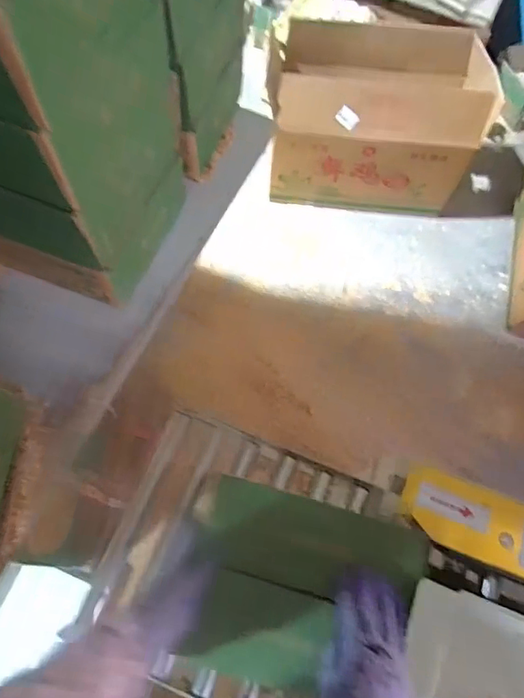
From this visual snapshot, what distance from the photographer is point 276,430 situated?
133.5cm

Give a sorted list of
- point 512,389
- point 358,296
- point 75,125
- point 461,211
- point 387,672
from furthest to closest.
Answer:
point 461,211 → point 358,296 → point 512,389 → point 387,672 → point 75,125

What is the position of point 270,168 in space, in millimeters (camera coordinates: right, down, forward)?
(29, -598, 1585)

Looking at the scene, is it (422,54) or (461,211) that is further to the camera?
(461,211)

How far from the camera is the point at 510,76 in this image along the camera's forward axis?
1.71 metres

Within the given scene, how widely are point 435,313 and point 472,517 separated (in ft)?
3.56

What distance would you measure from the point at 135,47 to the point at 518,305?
1335mm

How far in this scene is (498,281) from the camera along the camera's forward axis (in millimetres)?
1560

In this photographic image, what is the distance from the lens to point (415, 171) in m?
1.49

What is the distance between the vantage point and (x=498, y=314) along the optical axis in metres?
1.54

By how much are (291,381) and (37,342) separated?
796 millimetres

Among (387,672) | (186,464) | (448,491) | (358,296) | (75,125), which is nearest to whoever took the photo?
(75,125)

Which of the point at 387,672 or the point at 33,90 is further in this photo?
the point at 387,672

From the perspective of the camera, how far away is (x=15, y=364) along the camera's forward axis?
2.119 ft

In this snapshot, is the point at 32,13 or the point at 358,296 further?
the point at 358,296

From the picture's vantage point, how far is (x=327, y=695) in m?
0.44

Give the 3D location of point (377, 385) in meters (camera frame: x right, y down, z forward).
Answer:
(0.336, 0.105, 1.393)

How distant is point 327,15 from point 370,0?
0.19 metres

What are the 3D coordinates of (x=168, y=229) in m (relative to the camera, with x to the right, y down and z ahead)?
(-0.122, -0.157, 0.628)

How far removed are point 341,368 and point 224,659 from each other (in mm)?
963

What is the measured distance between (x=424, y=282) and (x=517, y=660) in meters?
1.21

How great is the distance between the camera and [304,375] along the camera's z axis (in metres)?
1.36

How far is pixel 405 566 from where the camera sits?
0.54 metres
